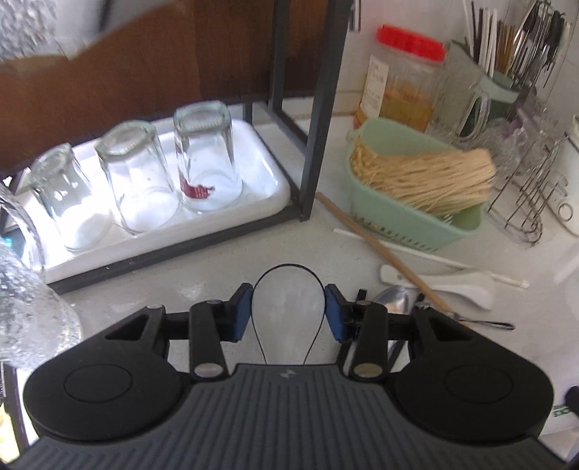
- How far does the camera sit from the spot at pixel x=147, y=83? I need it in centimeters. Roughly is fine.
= 18
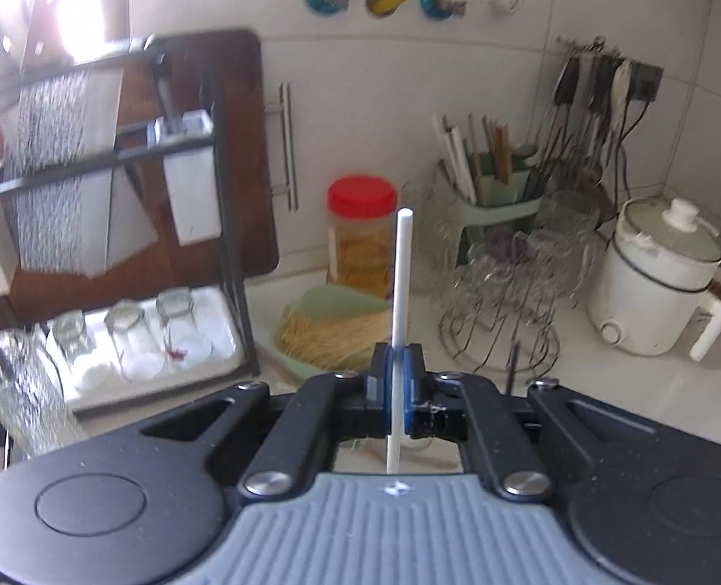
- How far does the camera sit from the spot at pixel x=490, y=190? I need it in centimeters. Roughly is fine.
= 63
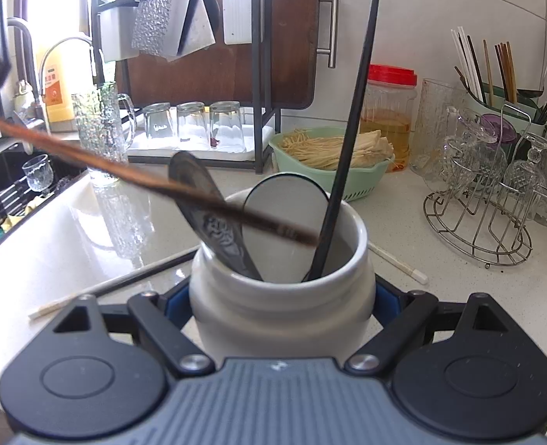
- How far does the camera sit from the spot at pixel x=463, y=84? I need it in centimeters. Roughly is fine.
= 36
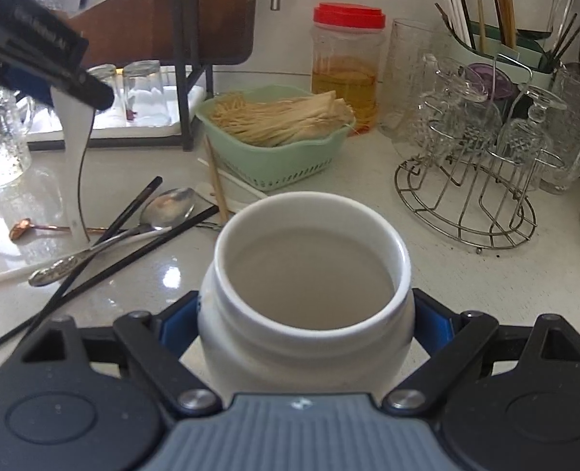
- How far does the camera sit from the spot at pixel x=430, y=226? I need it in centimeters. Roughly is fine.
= 32
